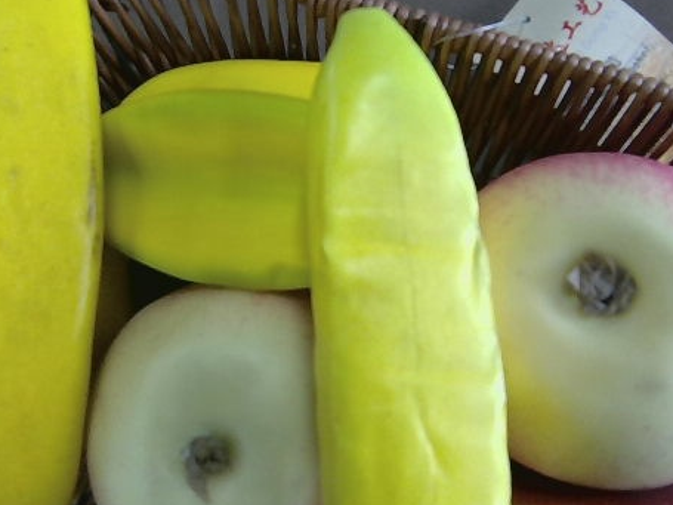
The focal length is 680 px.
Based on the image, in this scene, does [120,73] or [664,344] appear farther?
[120,73]

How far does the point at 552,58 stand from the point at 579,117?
2.0 cm

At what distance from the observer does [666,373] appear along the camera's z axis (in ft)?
0.46

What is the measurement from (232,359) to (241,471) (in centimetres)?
2.6

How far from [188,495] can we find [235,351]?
0.114 feet

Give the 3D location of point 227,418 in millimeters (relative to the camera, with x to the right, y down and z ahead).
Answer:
(-25, 38, 160)

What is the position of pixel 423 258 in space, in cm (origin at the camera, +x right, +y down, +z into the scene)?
(1.6, 0.1, 12.7)

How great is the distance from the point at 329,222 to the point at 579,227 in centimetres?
5.5

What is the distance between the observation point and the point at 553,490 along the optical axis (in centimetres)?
16.8

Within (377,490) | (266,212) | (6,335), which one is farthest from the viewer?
(266,212)

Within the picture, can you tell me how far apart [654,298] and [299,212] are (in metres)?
0.08

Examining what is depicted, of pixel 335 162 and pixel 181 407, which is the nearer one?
pixel 335 162

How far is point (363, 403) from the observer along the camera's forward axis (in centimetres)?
12.3

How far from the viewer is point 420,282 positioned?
0.13 m

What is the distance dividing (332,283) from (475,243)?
0.094 ft

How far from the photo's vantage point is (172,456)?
162 millimetres

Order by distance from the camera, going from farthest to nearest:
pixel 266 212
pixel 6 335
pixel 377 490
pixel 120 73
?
pixel 120 73 > pixel 266 212 > pixel 6 335 > pixel 377 490

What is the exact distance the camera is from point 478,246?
0.13 meters

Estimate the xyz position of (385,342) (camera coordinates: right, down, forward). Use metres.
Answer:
(0.009, 0.016, 0.125)

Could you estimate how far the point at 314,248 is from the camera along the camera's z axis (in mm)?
132

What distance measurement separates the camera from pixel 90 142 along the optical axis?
0.16m

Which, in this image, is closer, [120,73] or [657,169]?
[657,169]

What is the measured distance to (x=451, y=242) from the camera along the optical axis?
12.9cm
